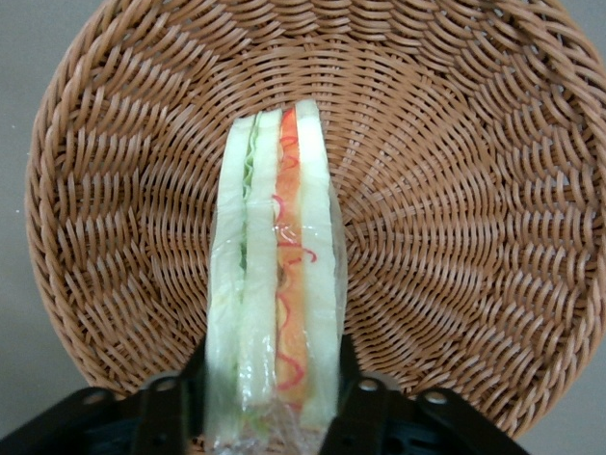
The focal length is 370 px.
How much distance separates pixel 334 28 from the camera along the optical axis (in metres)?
0.196

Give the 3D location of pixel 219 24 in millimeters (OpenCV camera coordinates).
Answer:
(-41, -100, 185)

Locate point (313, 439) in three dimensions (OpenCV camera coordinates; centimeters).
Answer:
(0.3, 6.9, 12.1)

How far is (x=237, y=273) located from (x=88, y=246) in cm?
11.5

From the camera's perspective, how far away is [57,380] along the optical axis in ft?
0.877

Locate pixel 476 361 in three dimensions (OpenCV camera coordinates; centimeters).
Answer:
(10.4, 8.0, 22.0)

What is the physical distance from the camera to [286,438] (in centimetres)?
12.0

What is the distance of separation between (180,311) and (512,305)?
201 millimetres

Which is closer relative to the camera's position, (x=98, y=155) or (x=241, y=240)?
(x=241, y=240)

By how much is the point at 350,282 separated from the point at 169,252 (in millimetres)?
113

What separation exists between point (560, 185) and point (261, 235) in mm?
149

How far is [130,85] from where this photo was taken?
0.613 feet

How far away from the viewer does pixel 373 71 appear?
7.97 inches

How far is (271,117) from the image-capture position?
189 mm

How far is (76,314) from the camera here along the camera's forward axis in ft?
0.660

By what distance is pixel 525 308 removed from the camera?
205mm

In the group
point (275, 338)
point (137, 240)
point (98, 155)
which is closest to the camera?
point (275, 338)

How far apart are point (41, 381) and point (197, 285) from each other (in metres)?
0.146

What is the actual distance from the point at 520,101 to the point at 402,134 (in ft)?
0.193

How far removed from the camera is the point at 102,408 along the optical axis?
0.343 feet

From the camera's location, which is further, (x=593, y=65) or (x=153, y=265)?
(x=153, y=265)

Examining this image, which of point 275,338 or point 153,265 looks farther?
point 153,265

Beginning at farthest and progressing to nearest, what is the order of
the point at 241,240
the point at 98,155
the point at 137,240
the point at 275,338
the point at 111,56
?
the point at 137,240
the point at 98,155
the point at 111,56
the point at 241,240
the point at 275,338
